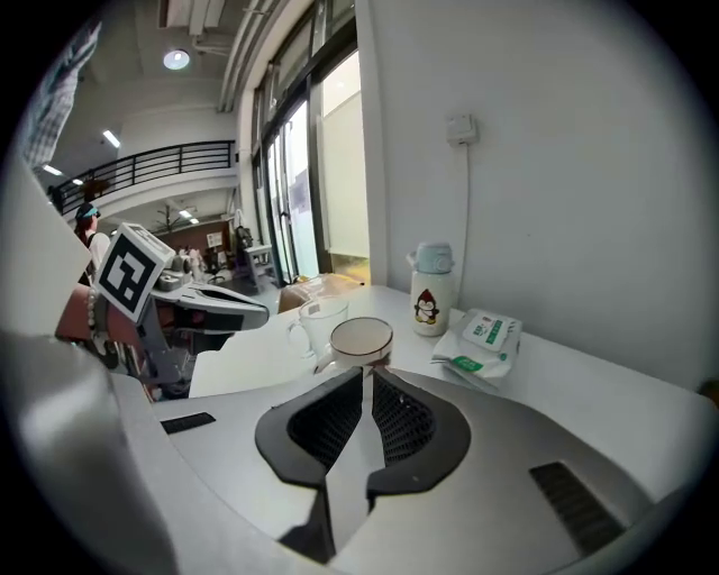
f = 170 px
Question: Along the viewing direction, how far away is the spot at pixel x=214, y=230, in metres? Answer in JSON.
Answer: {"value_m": 3.135}

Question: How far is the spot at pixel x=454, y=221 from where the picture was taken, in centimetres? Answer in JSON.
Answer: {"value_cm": 44.3}

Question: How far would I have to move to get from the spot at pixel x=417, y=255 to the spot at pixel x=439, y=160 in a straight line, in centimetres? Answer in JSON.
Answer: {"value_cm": 35.0}

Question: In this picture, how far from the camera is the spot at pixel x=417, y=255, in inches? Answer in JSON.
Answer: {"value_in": 12.3}

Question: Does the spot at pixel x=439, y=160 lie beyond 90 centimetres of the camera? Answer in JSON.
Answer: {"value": false}

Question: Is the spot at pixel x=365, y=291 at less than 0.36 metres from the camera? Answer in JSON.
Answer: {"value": false}

